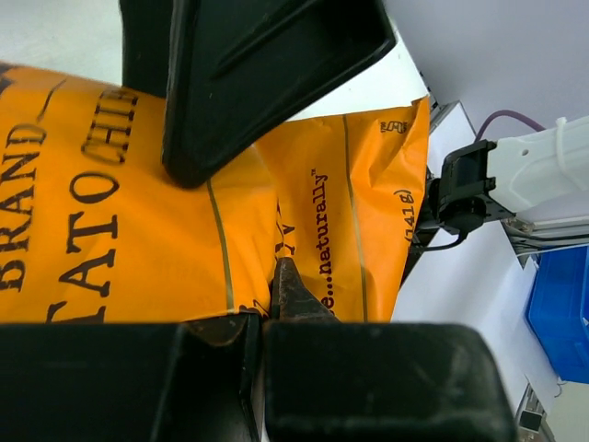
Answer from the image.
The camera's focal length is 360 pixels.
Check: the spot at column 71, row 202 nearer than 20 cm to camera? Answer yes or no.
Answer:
Yes
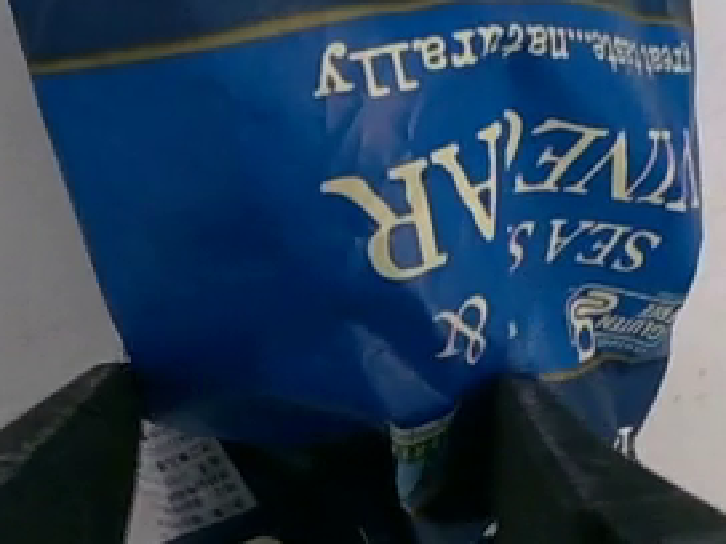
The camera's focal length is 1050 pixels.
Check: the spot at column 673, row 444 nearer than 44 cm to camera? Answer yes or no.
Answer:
Yes
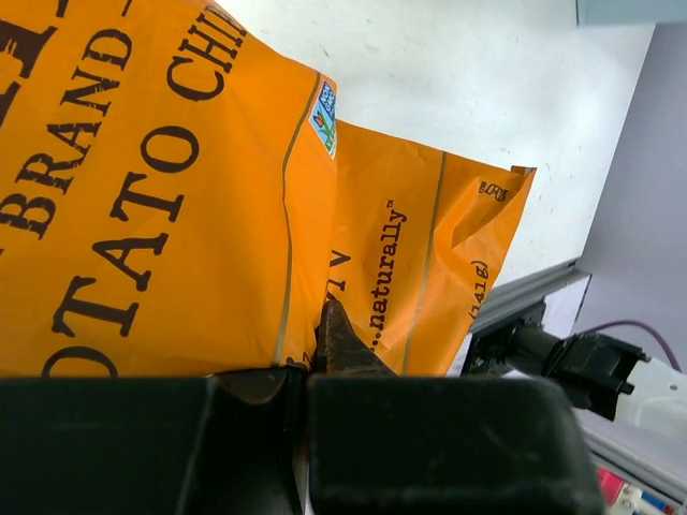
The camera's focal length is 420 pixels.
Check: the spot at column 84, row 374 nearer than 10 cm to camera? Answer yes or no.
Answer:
Yes
